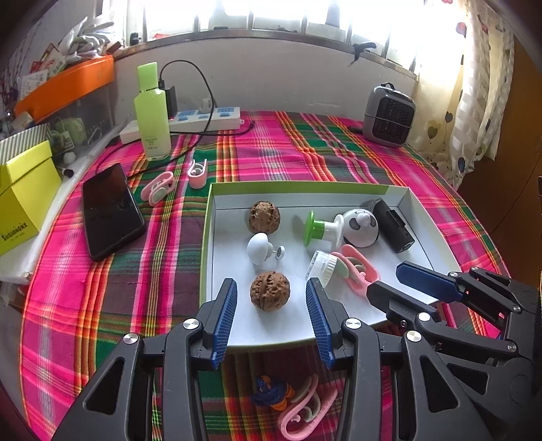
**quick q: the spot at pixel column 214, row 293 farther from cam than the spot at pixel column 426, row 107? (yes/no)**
no

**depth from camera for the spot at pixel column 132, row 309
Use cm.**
13.7 centimetres

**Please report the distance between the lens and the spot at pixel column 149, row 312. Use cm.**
13.8 centimetres

